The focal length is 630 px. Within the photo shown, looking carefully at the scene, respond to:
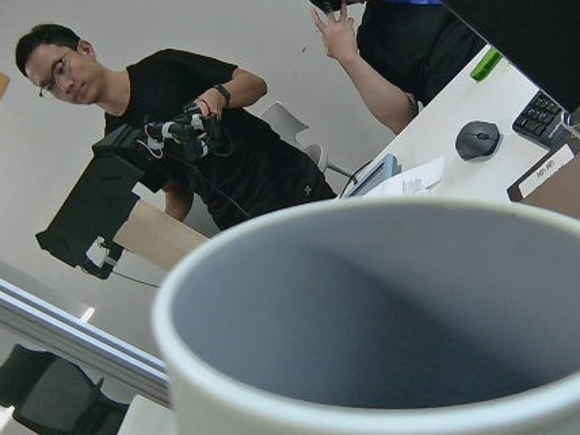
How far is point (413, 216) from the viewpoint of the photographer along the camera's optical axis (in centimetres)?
13.8

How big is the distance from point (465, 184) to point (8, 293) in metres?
0.720

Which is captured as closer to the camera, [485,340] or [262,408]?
[262,408]

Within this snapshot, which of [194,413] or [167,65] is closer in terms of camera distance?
[194,413]

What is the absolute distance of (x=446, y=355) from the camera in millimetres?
147

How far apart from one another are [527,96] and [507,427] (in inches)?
41.44

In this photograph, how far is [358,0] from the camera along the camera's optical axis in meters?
1.636

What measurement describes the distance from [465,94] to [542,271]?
1.200 metres

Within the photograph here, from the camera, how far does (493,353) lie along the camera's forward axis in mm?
141

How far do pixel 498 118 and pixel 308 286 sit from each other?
102.2 cm

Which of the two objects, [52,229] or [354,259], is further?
[52,229]

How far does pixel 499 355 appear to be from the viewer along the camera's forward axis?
14.0cm

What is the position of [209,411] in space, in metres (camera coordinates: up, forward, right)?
(-0.026, 0.086, -0.011)

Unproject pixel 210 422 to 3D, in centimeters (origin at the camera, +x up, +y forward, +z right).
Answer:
(-2.7, 8.6, -1.0)

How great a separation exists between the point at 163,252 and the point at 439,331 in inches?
62.42

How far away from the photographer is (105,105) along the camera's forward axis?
196.4cm

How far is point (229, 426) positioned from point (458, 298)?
74 mm

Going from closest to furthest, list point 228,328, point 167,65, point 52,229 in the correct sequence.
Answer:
point 228,328, point 52,229, point 167,65

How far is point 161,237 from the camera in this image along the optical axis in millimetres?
1666

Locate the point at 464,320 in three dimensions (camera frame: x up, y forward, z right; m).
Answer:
(-0.024, 0.142, 0.040)

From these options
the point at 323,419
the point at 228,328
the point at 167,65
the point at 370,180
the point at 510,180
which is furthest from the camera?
the point at 167,65

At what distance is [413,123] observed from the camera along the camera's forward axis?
1.408 m

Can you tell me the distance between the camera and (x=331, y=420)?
0.244ft
